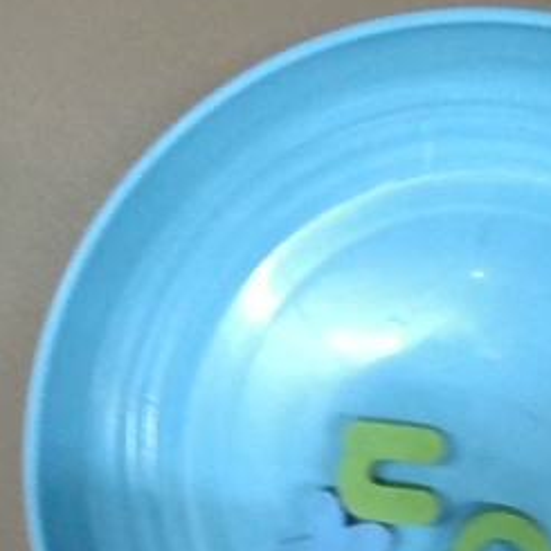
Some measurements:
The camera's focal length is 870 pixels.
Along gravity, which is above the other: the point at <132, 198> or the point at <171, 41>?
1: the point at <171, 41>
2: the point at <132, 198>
2

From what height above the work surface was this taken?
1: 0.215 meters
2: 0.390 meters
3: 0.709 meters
1

